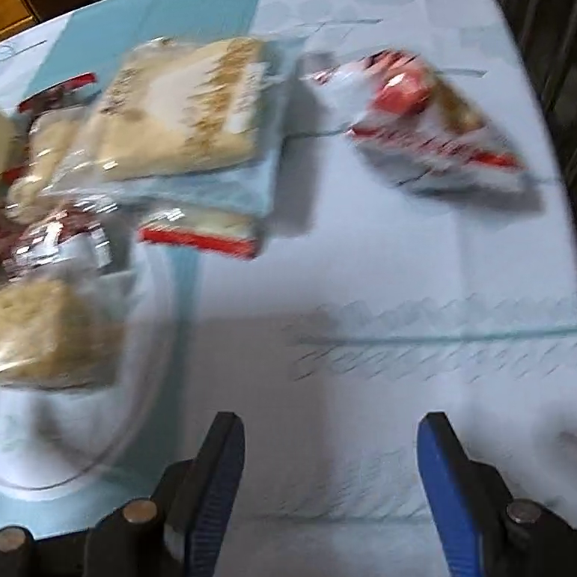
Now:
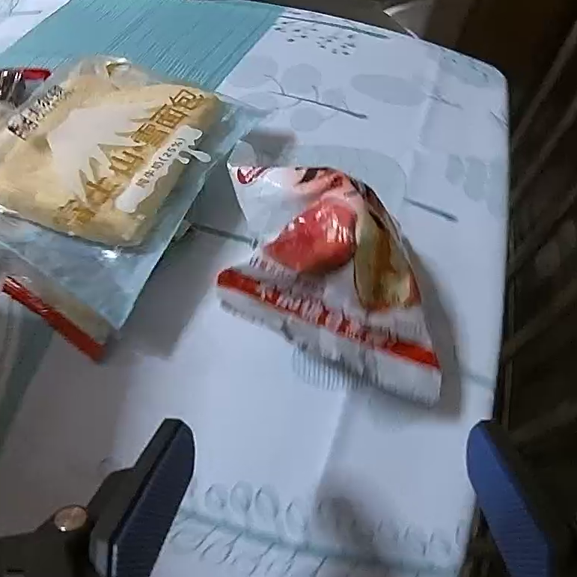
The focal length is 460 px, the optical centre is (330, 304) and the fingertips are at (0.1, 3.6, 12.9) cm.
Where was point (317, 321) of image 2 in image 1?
[424, 149]
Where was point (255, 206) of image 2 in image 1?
[338, 97]
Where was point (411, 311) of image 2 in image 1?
[485, 130]
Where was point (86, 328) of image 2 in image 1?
[234, 232]
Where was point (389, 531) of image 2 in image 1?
[528, 306]
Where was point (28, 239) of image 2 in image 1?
[154, 187]
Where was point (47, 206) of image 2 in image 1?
[168, 152]
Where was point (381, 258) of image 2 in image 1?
[449, 99]
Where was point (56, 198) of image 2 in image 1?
[173, 143]
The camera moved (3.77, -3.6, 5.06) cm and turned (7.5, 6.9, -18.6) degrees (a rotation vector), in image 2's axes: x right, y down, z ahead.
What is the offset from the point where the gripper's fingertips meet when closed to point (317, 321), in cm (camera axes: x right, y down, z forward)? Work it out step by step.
In image 1: (424, 149)
Lens distortion: too large to triangulate
Estimated depth ≈ 15.3 cm
Right of the camera = (x - centre x) · depth / focal length = (317 - 330) · 15.3 / 460 = -0.4 cm
Down from the camera = (y - centre y) · depth / focal length = (321 - 304) · 15.3 / 460 = 0.6 cm
Offset = (right, down, depth) - fingertips = (-0.4, 0.6, 15.3) - (0.1, 3.6, 12.9) = (-0.5, -3.0, 2.4) cm
Between the fingers? no
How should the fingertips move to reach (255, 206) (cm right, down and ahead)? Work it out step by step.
In image 1: (338, 97)
Lens distortion: too large to triangulate
Estimated depth ≈ 18.2 cm
Right of the camera ≈ -3.1 cm
Down from the camera ≈ -4.0 cm
Offset = (right, down, depth) - fingertips = (-3.1, -4.0, 18.2) - (0.1, 3.6, 12.9) = (-3.2, -7.6, 5.3) cm
Between the fingers? no
